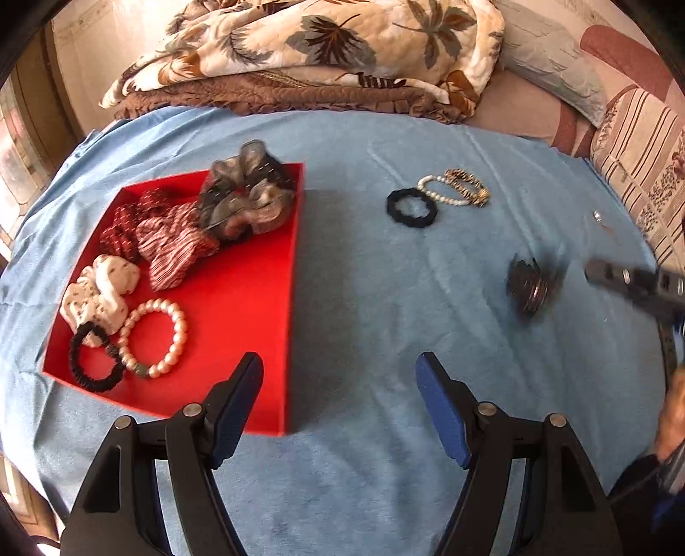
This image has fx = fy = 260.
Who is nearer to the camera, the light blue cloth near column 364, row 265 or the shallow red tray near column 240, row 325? The shallow red tray.
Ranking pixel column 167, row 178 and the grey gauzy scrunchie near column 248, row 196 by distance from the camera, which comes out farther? Pixel column 167, row 178.
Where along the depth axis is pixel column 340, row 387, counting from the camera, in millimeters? 167 millimeters.
